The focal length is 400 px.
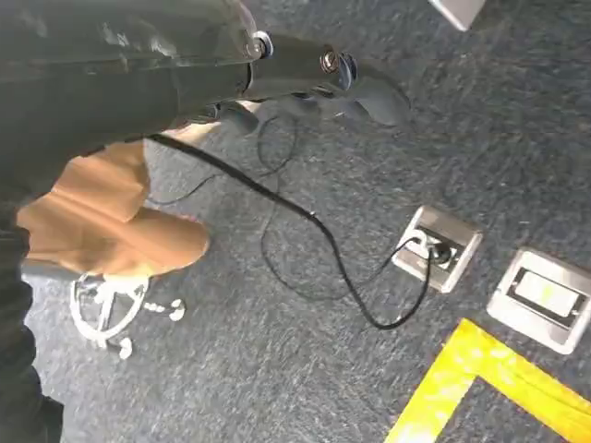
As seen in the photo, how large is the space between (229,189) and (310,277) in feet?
1.127

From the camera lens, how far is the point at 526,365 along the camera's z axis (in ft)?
1.822

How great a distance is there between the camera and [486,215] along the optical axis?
640 millimetres

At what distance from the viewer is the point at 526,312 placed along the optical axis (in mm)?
570

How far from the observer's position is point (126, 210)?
0.642 metres

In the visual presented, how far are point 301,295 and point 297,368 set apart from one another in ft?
0.466

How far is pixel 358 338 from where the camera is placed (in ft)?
2.353

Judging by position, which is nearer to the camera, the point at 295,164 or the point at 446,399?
the point at 446,399

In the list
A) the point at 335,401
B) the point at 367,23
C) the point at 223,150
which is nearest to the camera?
the point at 335,401

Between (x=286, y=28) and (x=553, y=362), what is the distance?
943 millimetres

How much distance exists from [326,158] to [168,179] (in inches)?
21.21

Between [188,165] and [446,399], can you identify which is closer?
[446,399]

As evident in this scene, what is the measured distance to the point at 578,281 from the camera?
1.783ft

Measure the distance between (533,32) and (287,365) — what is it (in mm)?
760

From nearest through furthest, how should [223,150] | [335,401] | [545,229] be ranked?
[545,229] < [335,401] < [223,150]

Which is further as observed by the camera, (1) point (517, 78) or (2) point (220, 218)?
(2) point (220, 218)

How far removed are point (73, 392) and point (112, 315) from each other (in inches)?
11.79

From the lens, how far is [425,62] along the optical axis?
30.60 inches

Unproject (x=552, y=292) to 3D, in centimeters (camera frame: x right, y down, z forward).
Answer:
(37.4, 10.3, 55.8)

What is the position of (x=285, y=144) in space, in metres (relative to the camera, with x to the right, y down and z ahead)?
(-0.022, -0.182, 0.937)

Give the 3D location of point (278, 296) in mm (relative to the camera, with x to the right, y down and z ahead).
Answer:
(-36, 160, 844)

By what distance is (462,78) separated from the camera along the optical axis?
0.723 metres

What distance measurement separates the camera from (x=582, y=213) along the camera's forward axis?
22.16 inches
